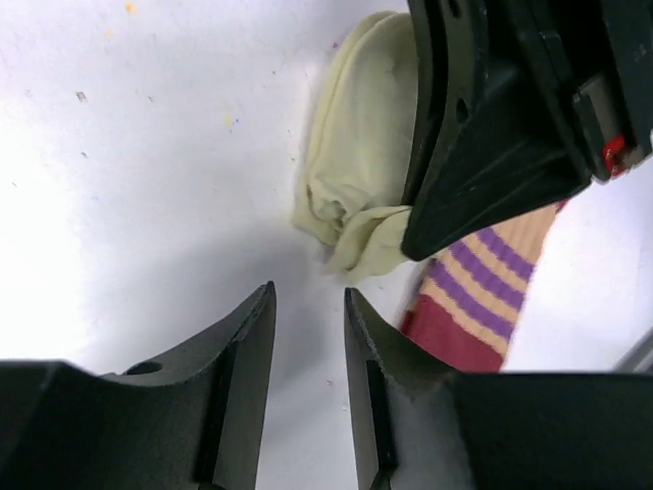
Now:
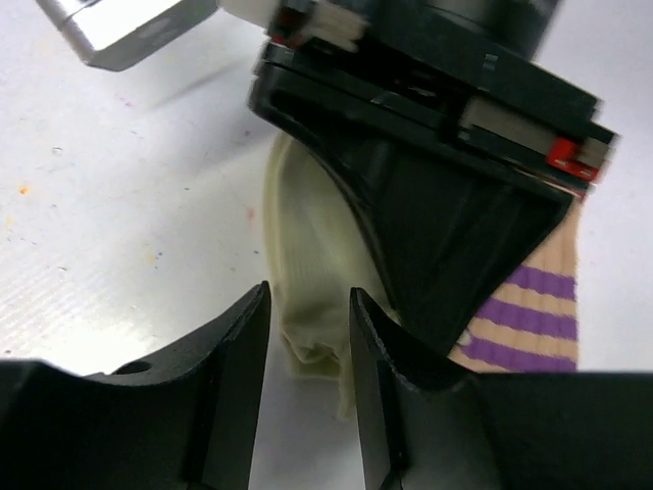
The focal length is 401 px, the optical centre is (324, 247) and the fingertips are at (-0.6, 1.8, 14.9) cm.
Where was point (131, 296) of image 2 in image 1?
[204, 149]
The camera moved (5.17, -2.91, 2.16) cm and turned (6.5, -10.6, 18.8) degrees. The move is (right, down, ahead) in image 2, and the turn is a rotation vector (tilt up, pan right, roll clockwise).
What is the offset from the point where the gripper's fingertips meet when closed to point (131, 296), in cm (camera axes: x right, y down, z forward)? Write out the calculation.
Same point in image 1: (204, 149)
Lens distortion: small
Corrected for the turn = (204, 149) rotated by (-6.5, 10.6, -18.8) degrees = (265, 228)
Shift in x = 265 - 131 = 134 px
Pixels from centre = 265 - 324 = -59 px
Depth = (focal length * move right - pixels from centre * move ahead) / shift = (401 * 5.17 - (-59) * 2.16) / 134 = (2073.17 - (-127.44)) / 134 = 2200.61 / 134 = 16.4 cm
Right of the camera = (x - centre x) * depth / focal length = (131 - 324) * 16.4 / 401 = -7.9 cm
Down from the camera = (y - centre y) * depth / focal length = (296 - 247) * 16.4 / 401 = 2.0 cm
From the fingertips = (right, down, depth) - fingertips = (-7.9, 2.0, 16.4) - (-0.6, 1.8, 14.9) = (-7.3, 0.2, 1.5) cm
Is that point where the fingertips would close? no
